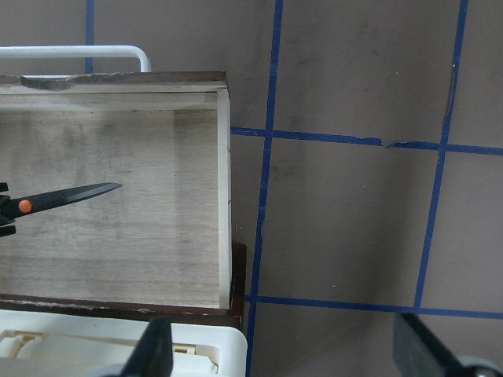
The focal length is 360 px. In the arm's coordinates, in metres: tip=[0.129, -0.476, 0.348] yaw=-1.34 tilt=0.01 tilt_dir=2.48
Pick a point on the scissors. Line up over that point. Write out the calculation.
Scissors: pixel (12, 208)
Where the gripper would land: (265, 205)
Error right in the picture: about -0.224 m
Error up in the picture: about 0.029 m
Picture right, in the arm's axes = (cos(yaw), sin(yaw)) = (cos(-1.34), sin(-1.34)) = (0.229, -0.973)
Picture up, in the arm's axes = (-sin(yaw), cos(yaw)) = (0.973, 0.229)
Move = error right * picture right + error up * picture up = -0.224 * (0.229, -0.973) + 0.029 * (0.973, 0.229) = (-0.023, 0.225) m
New position = tip + move = (0.129, -0.476) + (-0.023, 0.225) = (0.106, -0.251) m
Length of the move = sqrt((-0.023)^2 + 0.225^2) = 0.226 m
Lined up to begin with (within 0.02 m)? 0.226 >= 0.02, so no
